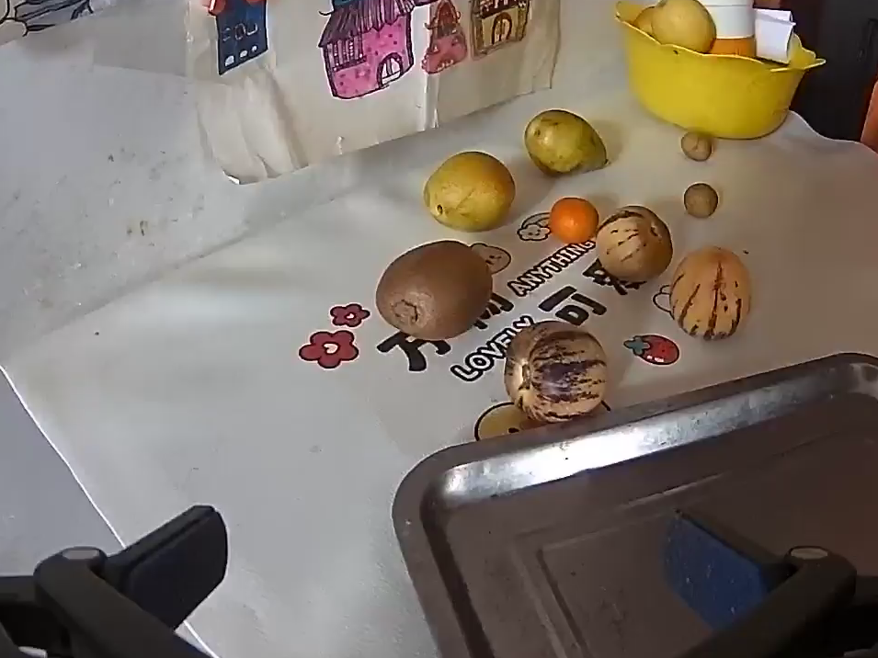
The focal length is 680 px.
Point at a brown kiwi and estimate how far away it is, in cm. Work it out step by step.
Position in the image: (434, 287)
Opposite edges: (397, 328), (475, 250)
Size in the image = sqrt((475 - 397)**2 + (328 - 250)**2) = 110 px
True size ~ 6.1 cm
Depth = focal length * true size / size in the image = 680 * 6.1 / 110 = 37.7 cm
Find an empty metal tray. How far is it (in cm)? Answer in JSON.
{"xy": [759, 437], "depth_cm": 31.8}
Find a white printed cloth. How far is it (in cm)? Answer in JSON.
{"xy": [255, 409], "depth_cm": 33.2}
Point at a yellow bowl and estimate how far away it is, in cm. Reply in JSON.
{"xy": [712, 83], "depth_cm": 55.2}
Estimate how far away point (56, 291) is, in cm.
36.6
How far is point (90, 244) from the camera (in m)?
0.372
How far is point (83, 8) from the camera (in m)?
0.295
